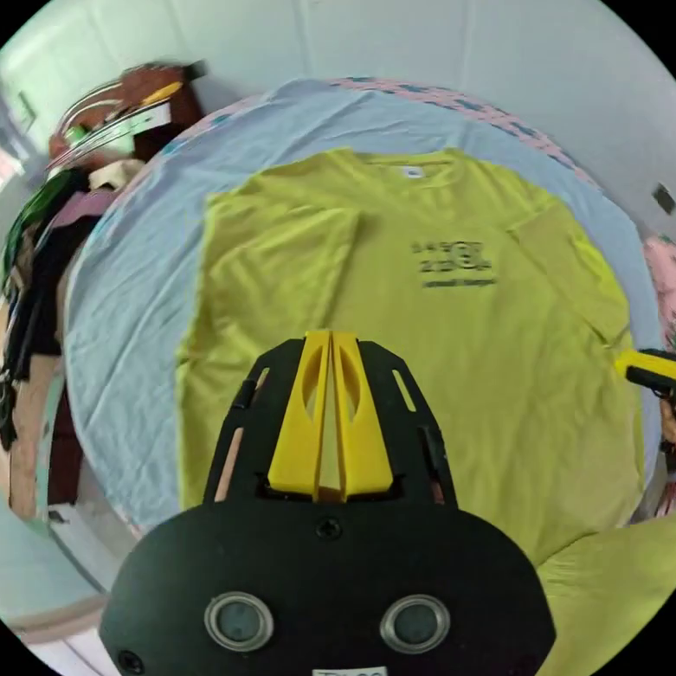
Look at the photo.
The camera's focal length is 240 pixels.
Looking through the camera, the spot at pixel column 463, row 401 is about 28.7 centimetres away.
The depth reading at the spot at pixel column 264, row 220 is 39.1 centimetres.
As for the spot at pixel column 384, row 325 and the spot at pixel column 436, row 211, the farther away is the spot at pixel column 436, row 211.
